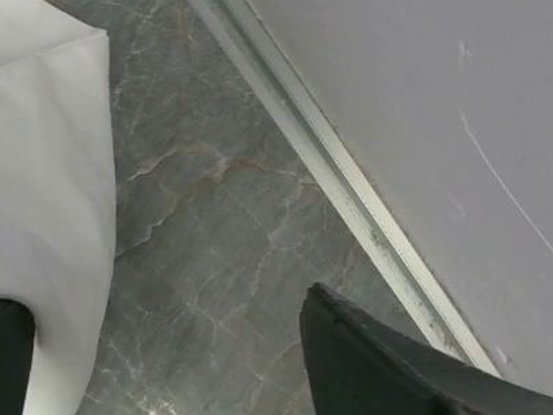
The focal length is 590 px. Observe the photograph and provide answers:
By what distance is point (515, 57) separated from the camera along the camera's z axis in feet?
0.701

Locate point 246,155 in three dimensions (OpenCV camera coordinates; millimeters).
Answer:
(-14, -22, 256)

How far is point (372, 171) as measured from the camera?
317mm

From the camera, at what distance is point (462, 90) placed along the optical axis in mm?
240

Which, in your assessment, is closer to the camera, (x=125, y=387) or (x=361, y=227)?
(x=125, y=387)

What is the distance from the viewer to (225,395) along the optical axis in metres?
0.241

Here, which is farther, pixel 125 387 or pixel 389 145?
pixel 389 145

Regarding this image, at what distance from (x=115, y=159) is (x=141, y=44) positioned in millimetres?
51

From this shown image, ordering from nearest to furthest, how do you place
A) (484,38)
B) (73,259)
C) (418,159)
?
(73,259) → (484,38) → (418,159)

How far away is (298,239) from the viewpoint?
0.261m

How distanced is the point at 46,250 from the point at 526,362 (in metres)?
0.256

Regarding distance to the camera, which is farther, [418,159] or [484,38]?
[418,159]

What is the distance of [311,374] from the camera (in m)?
0.144

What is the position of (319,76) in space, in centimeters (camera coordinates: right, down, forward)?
(1.9, -6.4, 29.8)

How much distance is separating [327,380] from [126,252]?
128 mm

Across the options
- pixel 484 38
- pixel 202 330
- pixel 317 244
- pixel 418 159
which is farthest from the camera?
pixel 418 159

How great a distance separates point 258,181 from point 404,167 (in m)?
0.079

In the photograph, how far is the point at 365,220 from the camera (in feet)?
0.912

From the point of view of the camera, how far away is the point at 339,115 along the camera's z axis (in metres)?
0.308

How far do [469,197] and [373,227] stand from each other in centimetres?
4.2

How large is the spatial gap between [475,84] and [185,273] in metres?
0.132

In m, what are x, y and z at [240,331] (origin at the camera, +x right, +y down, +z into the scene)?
(-0.016, 0.052, 0.247)

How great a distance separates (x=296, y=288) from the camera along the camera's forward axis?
0.258 meters
